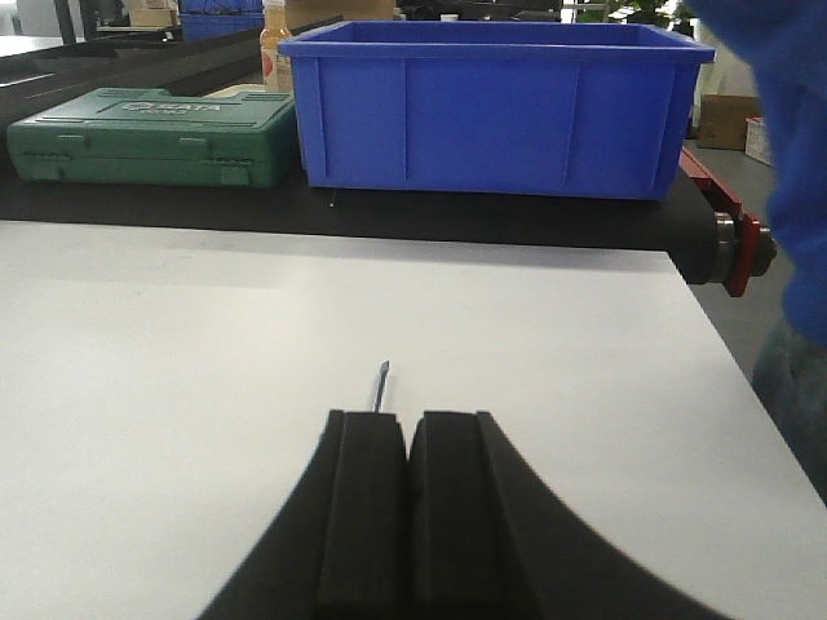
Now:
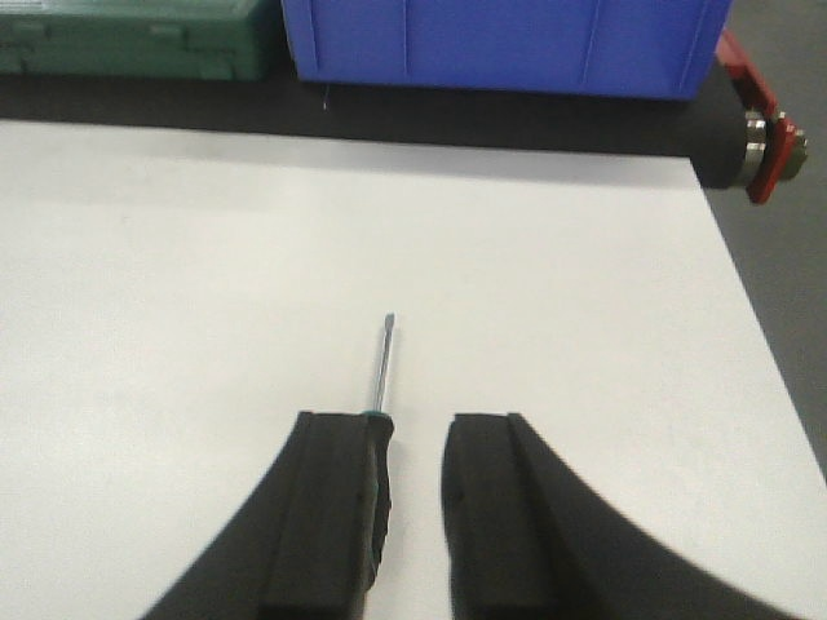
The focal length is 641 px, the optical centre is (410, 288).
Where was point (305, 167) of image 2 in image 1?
[311, 255]
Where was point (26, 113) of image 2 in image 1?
[57, 214]
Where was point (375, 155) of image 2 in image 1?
[376, 247]
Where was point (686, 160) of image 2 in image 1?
[664, 253]
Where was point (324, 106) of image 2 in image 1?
[331, 205]
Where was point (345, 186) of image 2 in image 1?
[348, 270]
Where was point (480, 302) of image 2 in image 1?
[473, 358]
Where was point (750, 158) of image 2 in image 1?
[722, 253]
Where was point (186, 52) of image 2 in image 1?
[210, 161]
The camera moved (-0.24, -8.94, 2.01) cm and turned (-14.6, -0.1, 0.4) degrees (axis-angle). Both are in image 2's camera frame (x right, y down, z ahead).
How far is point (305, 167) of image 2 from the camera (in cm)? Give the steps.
Same point in image 1: (311, 255)
Lens distortion: small
With the camera's turn undone = (311, 255) rotated by (14.6, 0.1, -0.4) degrees = (307, 86)
Disparity in y = 86 - 167 = -81 px
Pixels from centre = 86 - 288 = -202 px
Depth = (focal length * move down - pixels from centre * move ahead) / disparity = (641 * (-8.94) - (-202) * 2.01) / (-81) = (-5730.54 - (-406.02)) / (-81) = -5324.52 / (-81) = 65.7 cm
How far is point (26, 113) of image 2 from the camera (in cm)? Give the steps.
Same point in image 1: (57, 214)
Lens distortion: small
With the camera's turn undone = (57, 214) rotated by (14.6, 0.1, -0.4) degrees = (35, 42)
Disparity in y = 42 - 113 = -71 px
Pixels from centre = 42 - 288 = -246 px
Depth = (focal length * move down - pixels from centre * move ahead) / disparity = (641 * (-8.94) - (-246) * 2.01) / (-71) = (-5730.54 - (-494.46)) / (-71) = -5236.08 / (-71) = 73.7 cm
